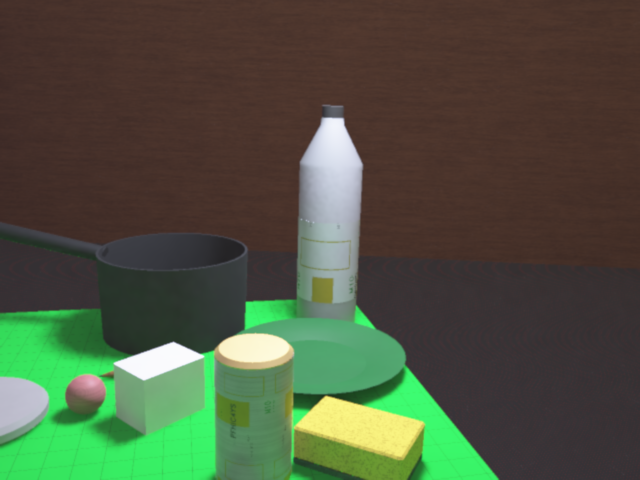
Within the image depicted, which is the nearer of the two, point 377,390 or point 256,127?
point 377,390

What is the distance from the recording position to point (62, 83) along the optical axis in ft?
12.78

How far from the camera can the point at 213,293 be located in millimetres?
769

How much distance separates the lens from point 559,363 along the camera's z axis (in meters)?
2.48

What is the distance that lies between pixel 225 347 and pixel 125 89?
371.4cm

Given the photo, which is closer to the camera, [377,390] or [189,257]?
[377,390]

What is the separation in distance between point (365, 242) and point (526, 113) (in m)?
1.27

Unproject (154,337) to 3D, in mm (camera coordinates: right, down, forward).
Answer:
(-205, 121, 758)

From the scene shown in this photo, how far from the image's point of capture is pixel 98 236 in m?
4.12

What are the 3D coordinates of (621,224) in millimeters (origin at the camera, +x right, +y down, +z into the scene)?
(1902, -98, 3855)

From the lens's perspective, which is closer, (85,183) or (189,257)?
(189,257)

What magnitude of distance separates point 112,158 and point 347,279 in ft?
11.38

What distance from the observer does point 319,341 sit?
0.82 metres

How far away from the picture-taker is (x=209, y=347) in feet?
2.57

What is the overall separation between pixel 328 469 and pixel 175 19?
368.3 cm

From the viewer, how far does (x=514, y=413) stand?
2.07m

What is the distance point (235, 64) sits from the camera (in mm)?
3793
